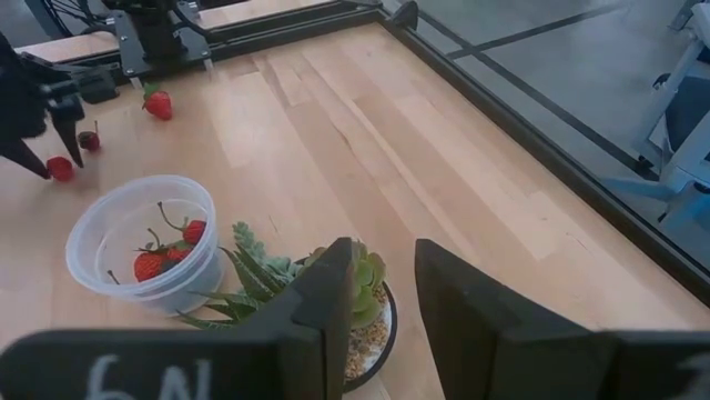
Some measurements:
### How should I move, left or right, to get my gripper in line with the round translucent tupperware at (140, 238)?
left

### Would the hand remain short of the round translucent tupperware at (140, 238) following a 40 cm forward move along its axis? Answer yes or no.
no

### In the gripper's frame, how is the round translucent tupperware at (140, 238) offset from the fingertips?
left: 20.3 cm, down: 8.8 cm, forward: 19.1 cm

